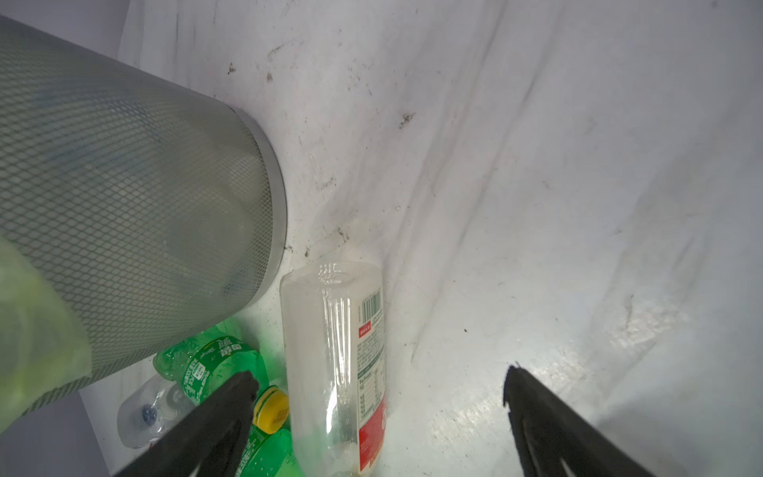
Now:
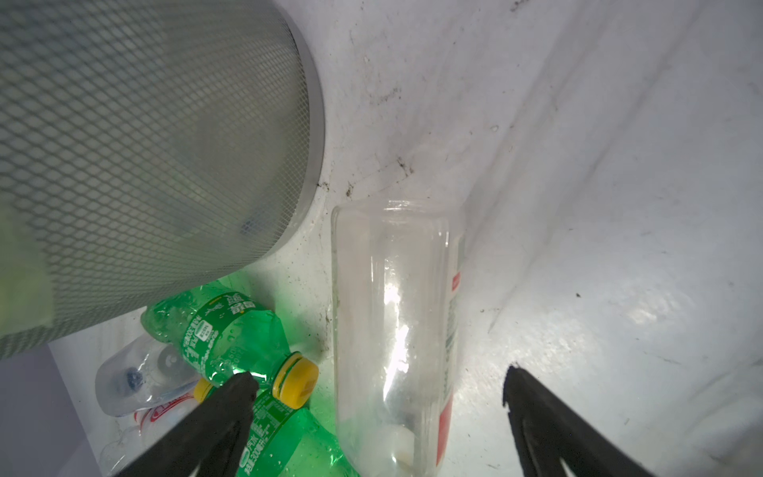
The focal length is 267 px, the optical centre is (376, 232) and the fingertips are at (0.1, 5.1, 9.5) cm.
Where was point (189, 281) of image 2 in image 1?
[190, 330]
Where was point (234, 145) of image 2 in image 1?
[212, 235]
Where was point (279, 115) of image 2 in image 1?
[247, 205]
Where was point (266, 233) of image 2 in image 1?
[243, 291]
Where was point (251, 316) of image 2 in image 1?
[238, 356]
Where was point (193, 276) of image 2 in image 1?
[193, 326]
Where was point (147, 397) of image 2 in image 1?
[158, 428]
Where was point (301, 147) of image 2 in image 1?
[266, 224]
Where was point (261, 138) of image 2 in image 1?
[233, 225]
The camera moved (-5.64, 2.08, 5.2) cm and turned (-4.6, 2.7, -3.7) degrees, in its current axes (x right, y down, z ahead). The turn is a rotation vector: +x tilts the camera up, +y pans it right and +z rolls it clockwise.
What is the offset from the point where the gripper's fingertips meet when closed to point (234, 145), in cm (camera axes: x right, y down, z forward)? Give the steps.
Match in image 1: (212, 235)
Lens distortion: small, but non-square pixels can throw off triangulation
Estimated depth ≈ 13.5 cm
Right of the camera ≈ -7.2 cm
Down from the camera ≈ -4.1 cm
From the fingertips = (right, down, depth) - fingertips = (-7.2, -4.1, 13.5) - (0.1, 5.1, 9.5) = (-7.3, -9.2, 4.0) cm
Between the fingers? no
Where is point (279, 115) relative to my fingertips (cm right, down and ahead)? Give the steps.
Match in image 1: (247, 205)
Lens distortion: small, but non-square pixels can throw off triangulation
Estimated depth ≈ 15.8 cm
Right of the camera ≈ -5.8 cm
Down from the camera ≈ -6.5 cm
From the fingertips = (right, down, depth) - fingertips = (-5.8, -6.5, 15.8) - (0.1, 5.1, 9.5) = (-5.9, -11.6, 6.3) cm
Between the fingers? no
